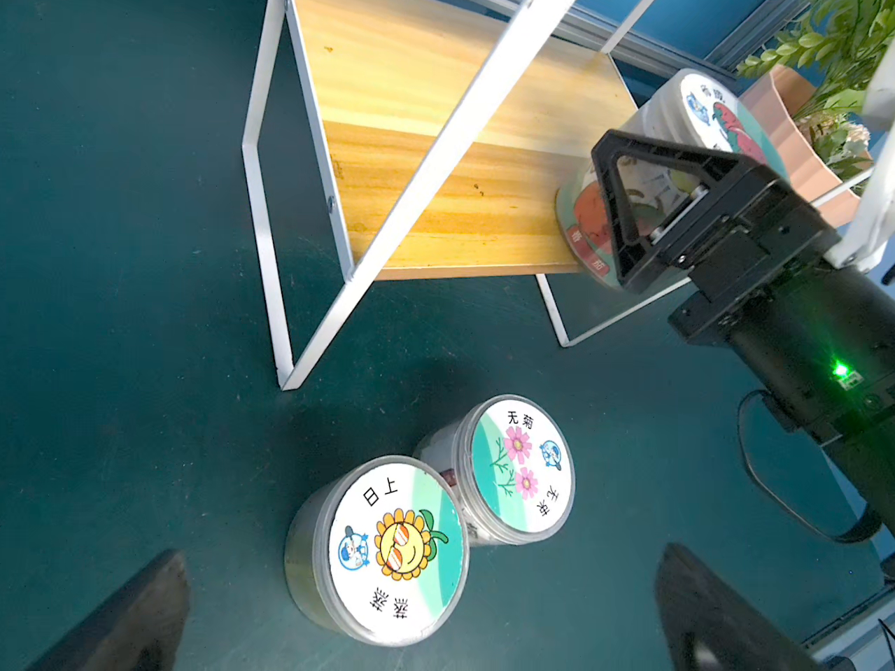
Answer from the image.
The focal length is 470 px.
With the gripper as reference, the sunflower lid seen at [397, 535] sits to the left.
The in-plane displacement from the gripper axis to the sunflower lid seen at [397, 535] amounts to 14 mm left and 126 mm down.
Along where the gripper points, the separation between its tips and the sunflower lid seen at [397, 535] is 94 mm.
